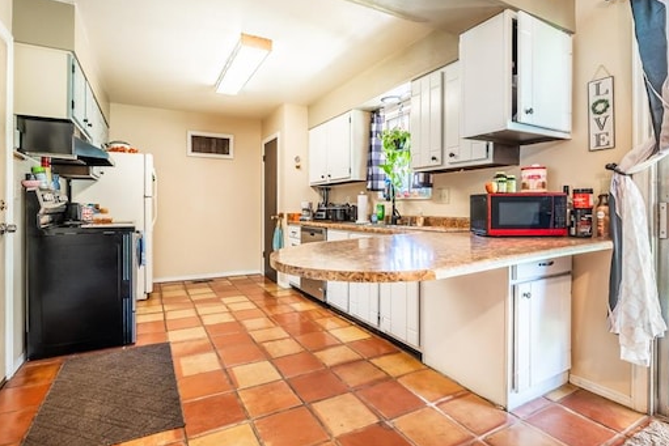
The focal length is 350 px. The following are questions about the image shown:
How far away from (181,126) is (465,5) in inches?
177

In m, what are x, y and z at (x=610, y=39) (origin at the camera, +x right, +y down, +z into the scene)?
(1.64, -1.09, 2.03)

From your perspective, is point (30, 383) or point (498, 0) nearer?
point (498, 0)

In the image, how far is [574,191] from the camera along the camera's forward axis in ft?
6.91

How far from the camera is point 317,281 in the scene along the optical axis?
1.11 meters

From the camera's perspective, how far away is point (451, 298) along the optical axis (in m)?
2.23

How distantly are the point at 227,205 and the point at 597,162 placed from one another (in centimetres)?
484

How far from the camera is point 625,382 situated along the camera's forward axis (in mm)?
2024

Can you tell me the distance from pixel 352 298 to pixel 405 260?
224 cm

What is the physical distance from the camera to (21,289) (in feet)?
8.04

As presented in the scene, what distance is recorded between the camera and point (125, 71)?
367 centimetres

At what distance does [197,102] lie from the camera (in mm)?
4791

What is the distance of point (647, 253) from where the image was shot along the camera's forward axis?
6.07 feet

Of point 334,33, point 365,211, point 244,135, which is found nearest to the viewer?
point 334,33

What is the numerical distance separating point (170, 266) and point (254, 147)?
89.5 inches

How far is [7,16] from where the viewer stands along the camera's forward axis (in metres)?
2.18

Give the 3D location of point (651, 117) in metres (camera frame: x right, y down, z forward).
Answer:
(1.66, -0.56, 1.82)

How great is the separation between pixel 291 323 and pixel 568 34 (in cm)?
311

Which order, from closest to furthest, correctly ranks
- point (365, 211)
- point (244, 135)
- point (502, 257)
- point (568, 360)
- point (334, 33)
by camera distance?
1. point (502, 257)
2. point (568, 360)
3. point (334, 33)
4. point (365, 211)
5. point (244, 135)

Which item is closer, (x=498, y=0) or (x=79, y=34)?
(x=498, y=0)

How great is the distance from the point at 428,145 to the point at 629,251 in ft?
4.85

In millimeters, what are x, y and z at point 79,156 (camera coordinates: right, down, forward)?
(-1993, -528, 2678)

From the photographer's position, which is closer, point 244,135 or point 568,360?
point 568,360
